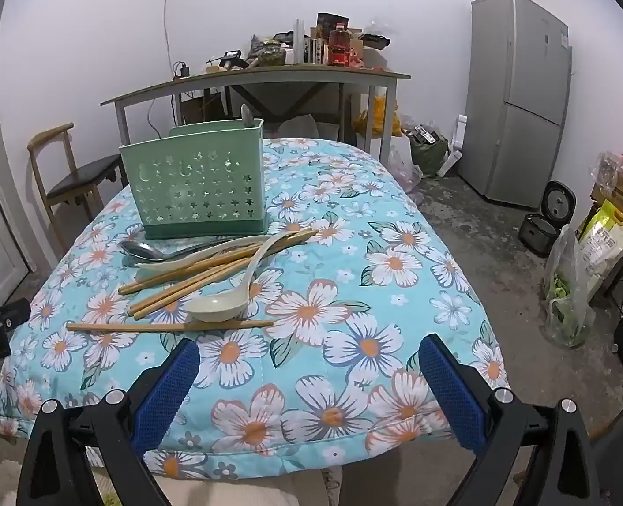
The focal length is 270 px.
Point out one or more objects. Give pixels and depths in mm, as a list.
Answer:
- white ceramic soup spoon (204, 254): 292 mm
- metal spoon (143, 249): 297 mm
- cream plastic ladle-type spoon (222, 307): 222 mm

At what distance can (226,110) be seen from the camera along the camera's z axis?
1823 mm

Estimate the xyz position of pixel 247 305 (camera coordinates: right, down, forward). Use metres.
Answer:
(-0.058, 0.048, 0.239)

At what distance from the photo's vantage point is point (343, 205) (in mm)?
393

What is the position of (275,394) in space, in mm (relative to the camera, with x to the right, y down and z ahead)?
(-26, 103, 177)

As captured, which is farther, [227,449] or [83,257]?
[83,257]

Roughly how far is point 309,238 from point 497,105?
6.181 ft

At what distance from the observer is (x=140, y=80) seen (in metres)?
1.439

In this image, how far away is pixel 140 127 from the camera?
5.190 feet

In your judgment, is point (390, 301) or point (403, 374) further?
point (390, 301)

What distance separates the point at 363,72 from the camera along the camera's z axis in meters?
0.711

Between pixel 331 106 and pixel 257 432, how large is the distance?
194.1cm

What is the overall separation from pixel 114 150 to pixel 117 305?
1.757 meters

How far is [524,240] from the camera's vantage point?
4.004 ft

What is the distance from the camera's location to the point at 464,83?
166.7cm

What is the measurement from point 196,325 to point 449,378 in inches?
8.15

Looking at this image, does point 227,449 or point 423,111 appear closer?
point 227,449

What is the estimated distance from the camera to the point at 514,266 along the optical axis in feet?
3.534
